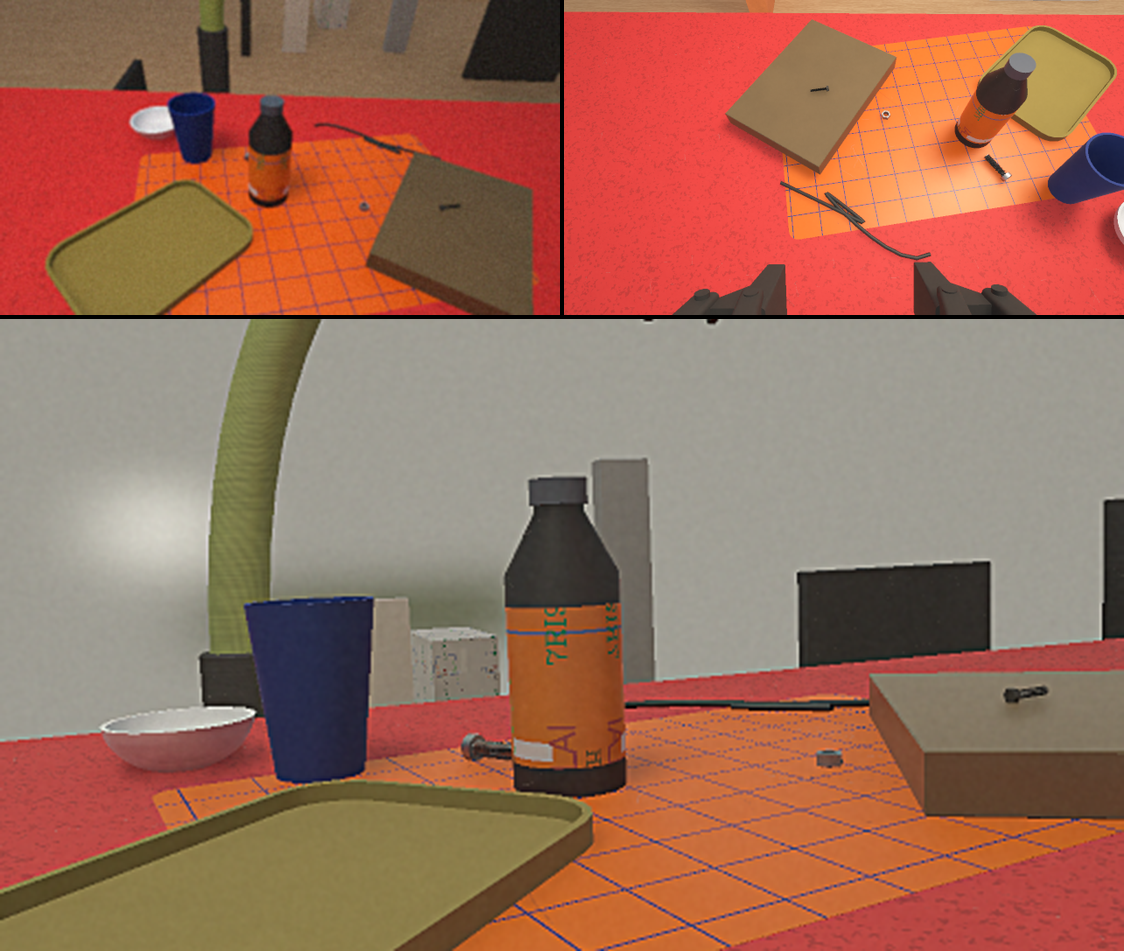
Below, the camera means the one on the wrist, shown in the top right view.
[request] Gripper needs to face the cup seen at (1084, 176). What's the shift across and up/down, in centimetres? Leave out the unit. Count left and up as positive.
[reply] -29, 1
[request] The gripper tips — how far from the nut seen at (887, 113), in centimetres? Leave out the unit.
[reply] 42
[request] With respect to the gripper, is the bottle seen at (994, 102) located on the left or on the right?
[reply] right
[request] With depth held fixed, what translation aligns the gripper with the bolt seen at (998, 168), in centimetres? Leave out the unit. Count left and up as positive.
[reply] -22, 1
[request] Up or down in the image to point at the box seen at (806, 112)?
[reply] up
